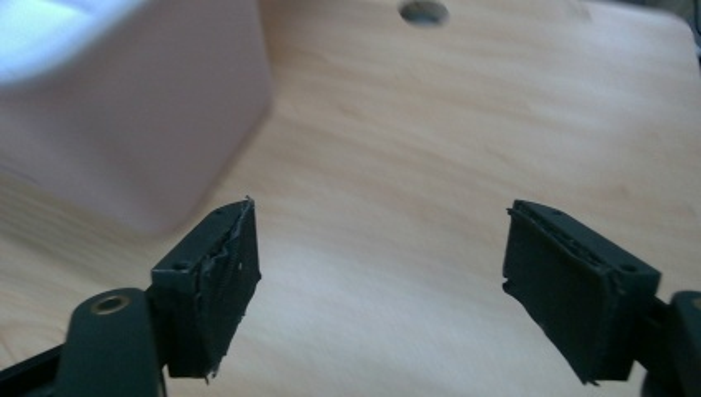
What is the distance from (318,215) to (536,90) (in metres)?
0.214

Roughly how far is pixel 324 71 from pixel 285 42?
56 millimetres

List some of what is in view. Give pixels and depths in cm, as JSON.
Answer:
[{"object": "box", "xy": [139, 124], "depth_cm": 17.7}]

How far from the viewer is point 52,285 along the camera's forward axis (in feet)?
0.704

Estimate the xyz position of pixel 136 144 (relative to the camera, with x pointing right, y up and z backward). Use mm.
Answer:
(-108, 27, -180)

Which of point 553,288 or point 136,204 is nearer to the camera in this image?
point 553,288

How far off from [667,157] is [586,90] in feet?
0.261

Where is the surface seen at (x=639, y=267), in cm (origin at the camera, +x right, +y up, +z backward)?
(5.2, -1.3, -6.5)

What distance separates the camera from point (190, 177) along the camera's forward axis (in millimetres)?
225

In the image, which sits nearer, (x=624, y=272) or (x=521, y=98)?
(x=624, y=272)

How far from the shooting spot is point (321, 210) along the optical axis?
0.790ft

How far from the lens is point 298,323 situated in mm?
203

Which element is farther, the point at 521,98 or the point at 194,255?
the point at 521,98

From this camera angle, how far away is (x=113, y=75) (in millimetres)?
155

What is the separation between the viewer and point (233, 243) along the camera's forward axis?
0.080 metres

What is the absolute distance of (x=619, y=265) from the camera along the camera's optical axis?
0.214 feet

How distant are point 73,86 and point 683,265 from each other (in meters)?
0.337

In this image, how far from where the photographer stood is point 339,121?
0.282 m
